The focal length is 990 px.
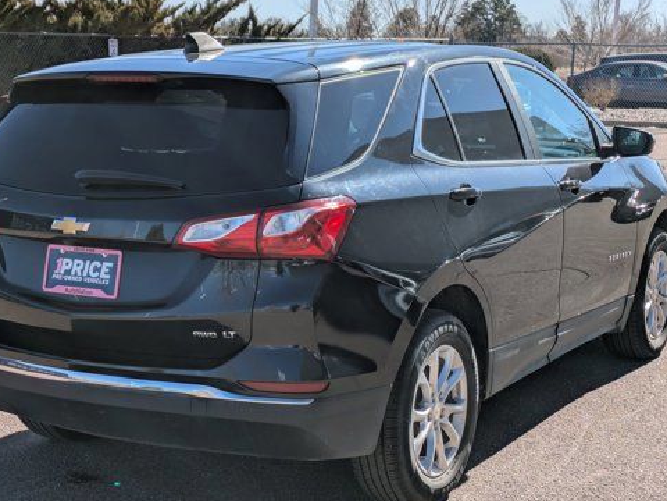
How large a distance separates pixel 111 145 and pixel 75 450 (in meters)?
1.61

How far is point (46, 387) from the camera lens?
339 cm

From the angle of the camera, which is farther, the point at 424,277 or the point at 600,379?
the point at 600,379

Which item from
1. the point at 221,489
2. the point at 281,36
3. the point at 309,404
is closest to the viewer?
the point at 309,404

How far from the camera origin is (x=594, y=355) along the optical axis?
589 centimetres

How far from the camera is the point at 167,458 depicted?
4.27 m

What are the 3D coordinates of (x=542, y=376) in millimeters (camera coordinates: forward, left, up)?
(5499, -1154, -694)

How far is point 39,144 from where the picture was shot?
3.60m

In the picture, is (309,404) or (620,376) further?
(620,376)

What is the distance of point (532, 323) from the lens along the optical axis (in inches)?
174

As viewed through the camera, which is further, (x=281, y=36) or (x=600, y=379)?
(x=281, y=36)

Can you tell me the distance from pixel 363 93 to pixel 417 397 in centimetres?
113

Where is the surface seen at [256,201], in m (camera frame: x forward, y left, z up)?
(3.14, 0.25, 0.16)

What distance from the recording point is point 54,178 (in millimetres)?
3453

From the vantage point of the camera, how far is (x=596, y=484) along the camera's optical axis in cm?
403

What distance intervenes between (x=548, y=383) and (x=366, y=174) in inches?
95.0

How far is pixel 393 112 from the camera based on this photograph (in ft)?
12.2

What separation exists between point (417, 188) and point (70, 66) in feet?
4.80

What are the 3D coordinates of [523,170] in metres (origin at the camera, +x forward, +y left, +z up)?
(4.38, -0.83, 0.35)

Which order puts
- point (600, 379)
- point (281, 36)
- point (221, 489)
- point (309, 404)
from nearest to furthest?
point (309, 404)
point (221, 489)
point (600, 379)
point (281, 36)

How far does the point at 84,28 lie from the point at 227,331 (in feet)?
50.9

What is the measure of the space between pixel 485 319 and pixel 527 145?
958 mm

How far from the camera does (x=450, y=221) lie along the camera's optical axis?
376cm
